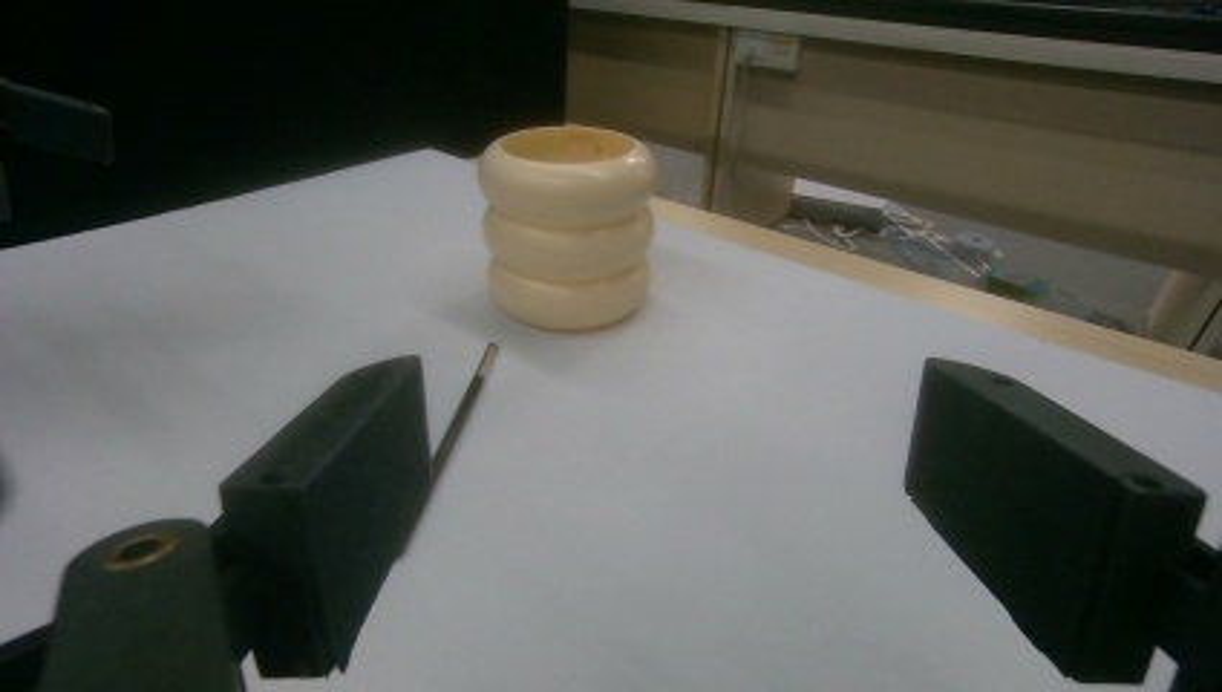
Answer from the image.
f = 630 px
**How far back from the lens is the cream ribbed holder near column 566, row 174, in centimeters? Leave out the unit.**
32.5

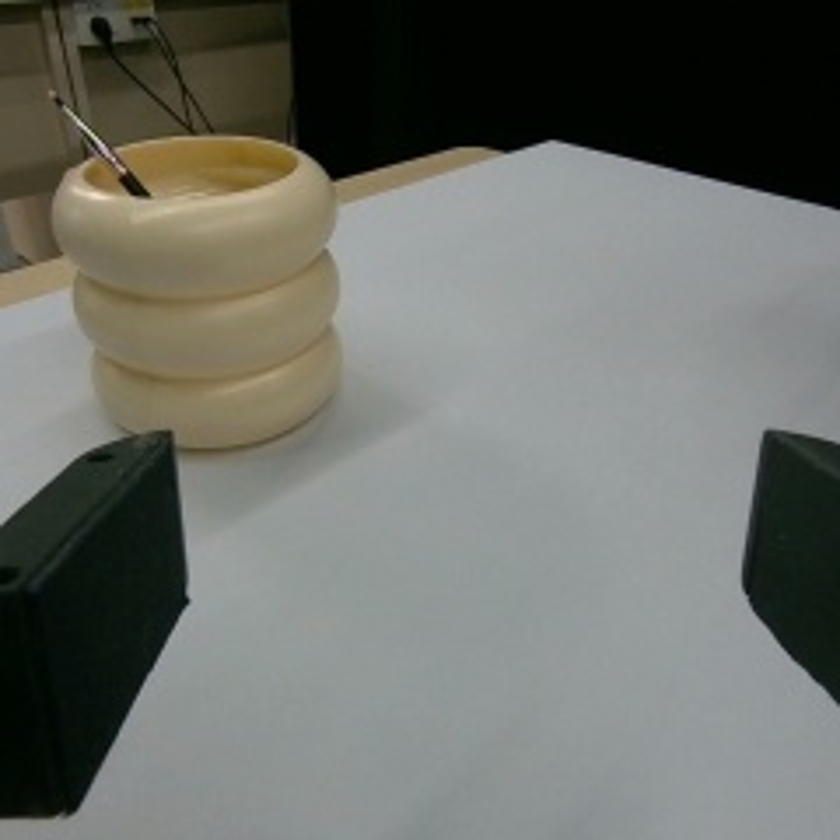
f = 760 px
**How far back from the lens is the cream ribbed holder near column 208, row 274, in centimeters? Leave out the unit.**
25.6

